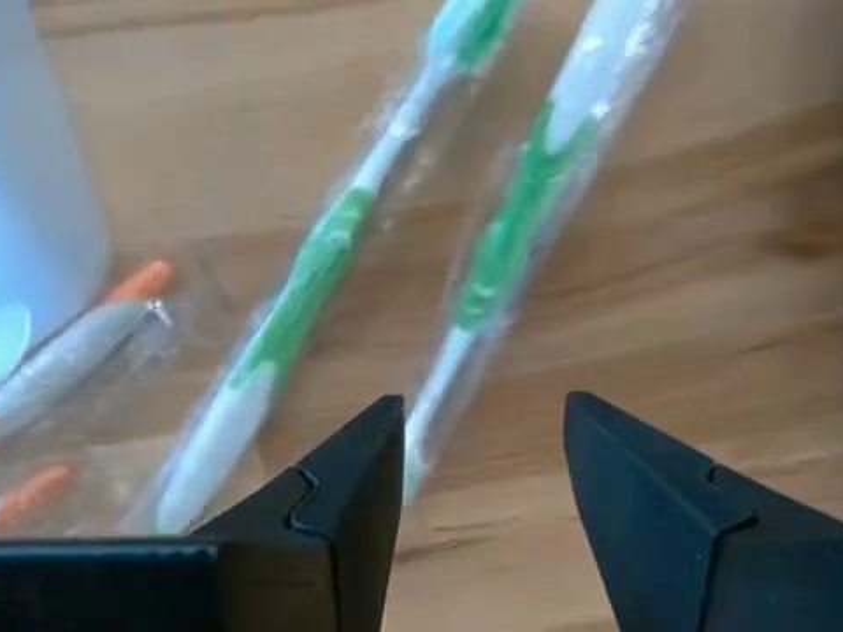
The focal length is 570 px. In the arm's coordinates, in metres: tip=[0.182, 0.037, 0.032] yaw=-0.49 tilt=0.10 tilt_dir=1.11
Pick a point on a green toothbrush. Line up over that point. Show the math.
Green toothbrush: at (239, 411)
Where the gripper would land: (479, 340)
Offset right in the picture ≈ -0.067 m
Offset up in the picture ≈ -0.020 m
Picture right, in the arm's axes = (cos(yaw), sin(yaw)) = (cos(-0.49), sin(-0.49)) = (0.882, -0.471)
Picture up, in the arm's axes = (-sin(yaw), cos(yaw)) = (0.471, 0.882)
Move = offset right * picture right + offset up * picture up = -0.067 * (0.882, -0.471) + (-0.020) * (0.471, 0.882) = (-0.069, 0.014) m
Goal = tip + move = (0.182, 0.037) + (-0.069, 0.014) = (0.113, 0.051) m
Distance to move = sqrt((-0.069)^2 + 0.014^2) = 0.070 m
Already lined up (within 0.02 m)? 0.070 >= 0.02, so no
